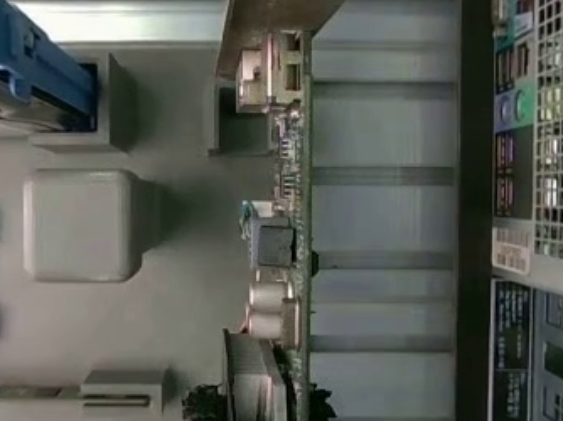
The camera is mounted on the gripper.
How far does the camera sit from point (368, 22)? 31.4 centimetres
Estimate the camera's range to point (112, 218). 16.5 centimetres
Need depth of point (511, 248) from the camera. 28.5 centimetres
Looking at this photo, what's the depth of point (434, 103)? 31.7 centimetres
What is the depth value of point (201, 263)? 30.8 centimetres
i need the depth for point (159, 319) 30.7 centimetres
